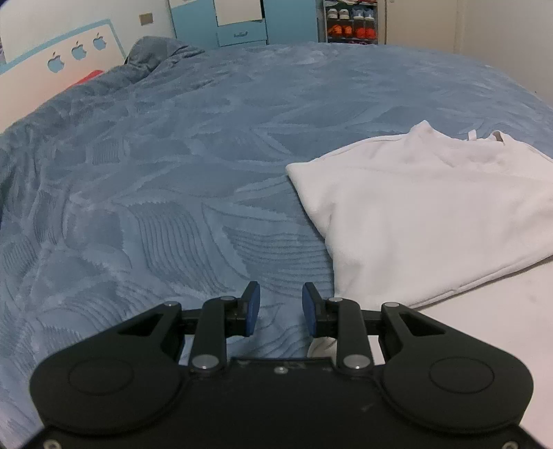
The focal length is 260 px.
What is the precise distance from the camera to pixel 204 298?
0.635 feet

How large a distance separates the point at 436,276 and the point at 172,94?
773mm

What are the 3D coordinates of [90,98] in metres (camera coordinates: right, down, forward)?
(-0.623, -0.404, 0.589)

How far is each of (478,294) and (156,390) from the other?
21.1 centimetres

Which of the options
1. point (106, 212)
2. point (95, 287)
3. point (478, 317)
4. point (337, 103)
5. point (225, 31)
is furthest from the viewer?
point (225, 31)

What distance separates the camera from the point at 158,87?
0.74 m

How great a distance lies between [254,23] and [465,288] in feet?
6.61

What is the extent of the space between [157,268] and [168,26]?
1.94 meters

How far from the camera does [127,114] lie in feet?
1.87

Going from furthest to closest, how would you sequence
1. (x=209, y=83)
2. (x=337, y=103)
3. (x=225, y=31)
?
(x=225, y=31), (x=209, y=83), (x=337, y=103)

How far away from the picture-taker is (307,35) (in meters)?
1.48

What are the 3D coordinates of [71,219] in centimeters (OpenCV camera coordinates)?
(-30.1, -0.4, 27.6)

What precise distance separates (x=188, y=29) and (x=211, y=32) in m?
0.21

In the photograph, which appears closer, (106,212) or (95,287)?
(95,287)

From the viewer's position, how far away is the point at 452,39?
1426 millimetres

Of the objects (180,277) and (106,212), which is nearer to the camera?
(180,277)

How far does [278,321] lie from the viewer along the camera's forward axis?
0.579 ft

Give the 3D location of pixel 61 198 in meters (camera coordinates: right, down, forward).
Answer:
(-0.375, -0.042, 0.317)

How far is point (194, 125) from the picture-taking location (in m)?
0.45

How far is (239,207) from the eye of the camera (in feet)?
0.89

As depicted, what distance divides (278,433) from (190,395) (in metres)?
0.02

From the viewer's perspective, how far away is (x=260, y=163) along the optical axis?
0.33 metres
